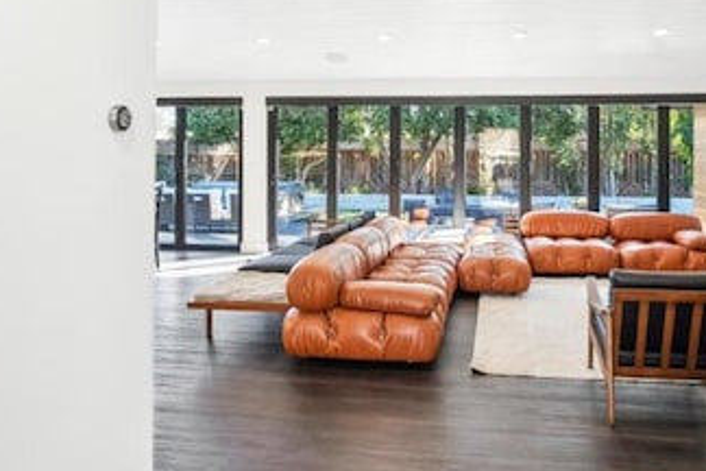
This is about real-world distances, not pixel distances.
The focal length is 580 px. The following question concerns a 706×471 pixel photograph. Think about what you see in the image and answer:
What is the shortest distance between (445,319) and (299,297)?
1.49 m

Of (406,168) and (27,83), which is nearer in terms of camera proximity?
(27,83)

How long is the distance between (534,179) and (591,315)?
4.58 m

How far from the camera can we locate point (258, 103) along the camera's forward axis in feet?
27.8

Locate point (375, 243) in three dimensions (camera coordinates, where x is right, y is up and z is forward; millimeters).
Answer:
(229, -40, 5167)

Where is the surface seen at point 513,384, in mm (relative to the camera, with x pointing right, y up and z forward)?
(998, -891, 3620)

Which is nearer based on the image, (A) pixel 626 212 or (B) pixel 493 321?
(B) pixel 493 321

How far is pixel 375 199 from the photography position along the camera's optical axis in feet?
28.1

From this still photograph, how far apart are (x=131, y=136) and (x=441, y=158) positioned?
6.57 m

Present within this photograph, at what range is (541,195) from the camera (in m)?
7.98

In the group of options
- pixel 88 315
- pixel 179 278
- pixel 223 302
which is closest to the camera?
pixel 88 315

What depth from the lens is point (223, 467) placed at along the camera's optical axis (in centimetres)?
287

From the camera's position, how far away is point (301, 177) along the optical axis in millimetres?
8685

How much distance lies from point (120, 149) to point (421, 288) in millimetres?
2386

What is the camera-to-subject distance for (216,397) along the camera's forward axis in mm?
3644

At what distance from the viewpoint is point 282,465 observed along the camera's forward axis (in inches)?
112

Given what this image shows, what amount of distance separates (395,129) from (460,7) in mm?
2990

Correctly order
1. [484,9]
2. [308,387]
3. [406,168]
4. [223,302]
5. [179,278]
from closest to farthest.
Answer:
[308,387], [223,302], [484,9], [179,278], [406,168]

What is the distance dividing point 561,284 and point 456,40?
2.98m

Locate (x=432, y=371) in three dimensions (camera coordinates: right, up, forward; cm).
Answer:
(54, -86, 390)

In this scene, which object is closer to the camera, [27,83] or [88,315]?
[27,83]

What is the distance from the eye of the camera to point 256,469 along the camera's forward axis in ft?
9.30

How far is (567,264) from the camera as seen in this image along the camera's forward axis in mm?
6733
